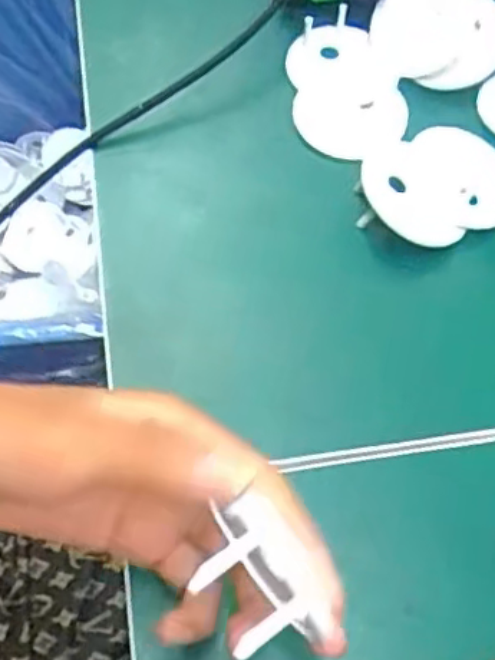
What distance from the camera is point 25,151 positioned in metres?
0.922

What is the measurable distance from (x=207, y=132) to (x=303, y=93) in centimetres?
6.1

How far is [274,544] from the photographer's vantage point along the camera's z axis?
0.238m

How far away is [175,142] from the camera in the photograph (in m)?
0.458

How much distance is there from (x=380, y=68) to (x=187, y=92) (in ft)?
0.369

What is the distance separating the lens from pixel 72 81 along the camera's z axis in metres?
0.852

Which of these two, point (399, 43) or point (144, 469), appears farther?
point (399, 43)

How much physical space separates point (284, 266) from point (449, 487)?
0.142 meters

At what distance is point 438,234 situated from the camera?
41.5 cm

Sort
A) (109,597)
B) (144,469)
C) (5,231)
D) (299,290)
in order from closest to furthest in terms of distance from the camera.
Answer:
(144,469), (299,290), (109,597), (5,231)

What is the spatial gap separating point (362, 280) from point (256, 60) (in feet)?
0.493

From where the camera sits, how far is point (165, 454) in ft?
0.813

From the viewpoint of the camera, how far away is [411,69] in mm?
465

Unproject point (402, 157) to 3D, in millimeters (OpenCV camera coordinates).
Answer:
(82, -91, 430)

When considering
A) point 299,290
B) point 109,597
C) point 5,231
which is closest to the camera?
point 299,290

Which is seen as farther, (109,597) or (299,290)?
(109,597)

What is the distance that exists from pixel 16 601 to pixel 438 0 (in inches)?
16.93

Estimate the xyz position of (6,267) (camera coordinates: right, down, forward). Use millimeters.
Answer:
(-263, -68, 895)

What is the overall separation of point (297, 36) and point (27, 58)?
1.431 ft

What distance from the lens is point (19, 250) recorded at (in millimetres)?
890

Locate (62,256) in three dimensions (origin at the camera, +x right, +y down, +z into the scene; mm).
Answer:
(-199, -80, 880)

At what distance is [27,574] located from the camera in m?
0.502

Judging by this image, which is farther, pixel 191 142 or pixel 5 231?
pixel 5 231
